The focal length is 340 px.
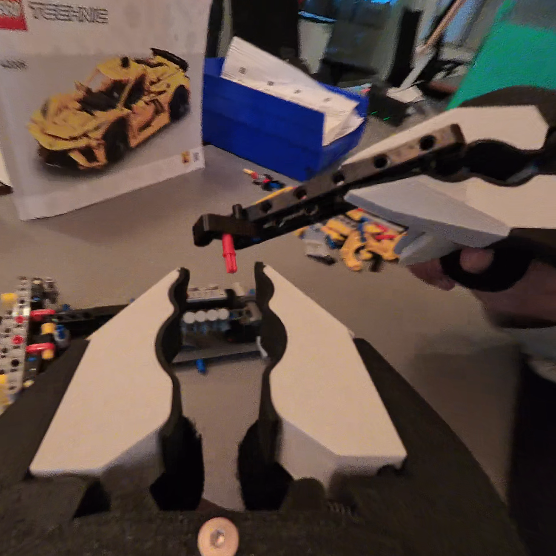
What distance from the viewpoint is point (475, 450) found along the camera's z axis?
25.1cm

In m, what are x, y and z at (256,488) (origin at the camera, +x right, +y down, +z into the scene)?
(-0.013, 0.118, 0.184)

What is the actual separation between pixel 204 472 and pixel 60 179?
305 millimetres

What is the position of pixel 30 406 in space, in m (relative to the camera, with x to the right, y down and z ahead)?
(-0.054, 0.028, 0.065)

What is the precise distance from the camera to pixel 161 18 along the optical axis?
363mm

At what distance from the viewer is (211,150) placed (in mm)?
573

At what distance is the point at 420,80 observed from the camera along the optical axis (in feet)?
11.643

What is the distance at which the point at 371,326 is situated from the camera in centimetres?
32.5

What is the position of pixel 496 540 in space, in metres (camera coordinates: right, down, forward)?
(0.033, 0.041, 0.056)

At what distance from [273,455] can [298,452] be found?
0.012 m

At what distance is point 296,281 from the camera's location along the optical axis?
0.351 m

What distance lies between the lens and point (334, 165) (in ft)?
2.171

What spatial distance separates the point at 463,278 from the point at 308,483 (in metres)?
0.157

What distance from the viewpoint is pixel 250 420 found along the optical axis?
21.7 centimetres

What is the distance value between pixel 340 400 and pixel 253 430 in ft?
0.500

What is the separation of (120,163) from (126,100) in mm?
64

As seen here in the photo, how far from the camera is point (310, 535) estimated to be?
4.9 centimetres
